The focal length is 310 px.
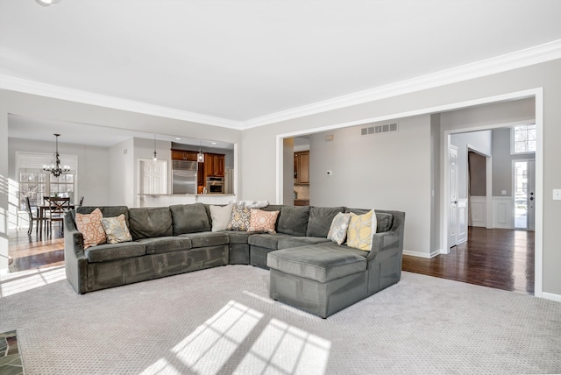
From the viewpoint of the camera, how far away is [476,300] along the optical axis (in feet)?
10.7

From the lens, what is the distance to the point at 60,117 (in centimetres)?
444

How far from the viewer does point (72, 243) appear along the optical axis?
3572 mm

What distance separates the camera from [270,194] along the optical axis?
245 inches

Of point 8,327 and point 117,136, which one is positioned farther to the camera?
point 117,136

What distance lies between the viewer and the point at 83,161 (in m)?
9.62

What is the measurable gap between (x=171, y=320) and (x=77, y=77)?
10.9ft

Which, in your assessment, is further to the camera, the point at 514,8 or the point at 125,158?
the point at 125,158

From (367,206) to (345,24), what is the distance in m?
3.92

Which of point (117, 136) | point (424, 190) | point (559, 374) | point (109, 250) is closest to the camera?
point (559, 374)

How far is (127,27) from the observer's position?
276 centimetres

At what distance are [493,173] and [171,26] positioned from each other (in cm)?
1000

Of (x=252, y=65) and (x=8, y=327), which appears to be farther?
(x=252, y=65)

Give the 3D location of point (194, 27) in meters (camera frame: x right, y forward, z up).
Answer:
(-0.77, 2.78, 1.42)

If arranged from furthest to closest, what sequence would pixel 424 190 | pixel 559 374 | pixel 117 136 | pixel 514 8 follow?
pixel 117 136 → pixel 424 190 → pixel 514 8 → pixel 559 374

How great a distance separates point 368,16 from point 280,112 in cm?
336

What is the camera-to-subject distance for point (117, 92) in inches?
181

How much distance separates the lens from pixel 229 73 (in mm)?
3881

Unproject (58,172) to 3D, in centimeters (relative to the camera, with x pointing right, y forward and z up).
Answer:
(-603, 848, 42)

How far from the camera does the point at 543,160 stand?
3258 mm

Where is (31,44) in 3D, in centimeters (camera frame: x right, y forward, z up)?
(-247, 310, 142)

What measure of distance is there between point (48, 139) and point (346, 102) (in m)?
8.49

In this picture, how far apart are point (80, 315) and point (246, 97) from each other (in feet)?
11.6
